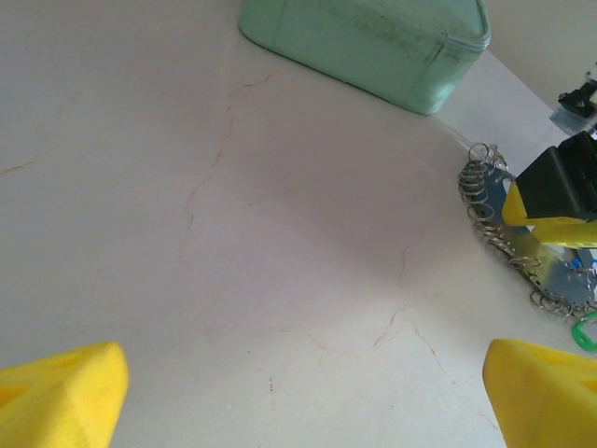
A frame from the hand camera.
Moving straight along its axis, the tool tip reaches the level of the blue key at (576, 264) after 22.5 centimeters.
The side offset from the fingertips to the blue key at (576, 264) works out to 25.9 centimeters to the right.
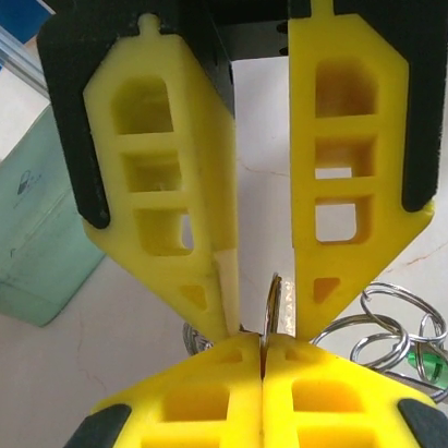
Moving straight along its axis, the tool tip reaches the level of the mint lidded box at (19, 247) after 31.0 centimeters.
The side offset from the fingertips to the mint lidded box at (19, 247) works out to 25.6 centimeters to the left.
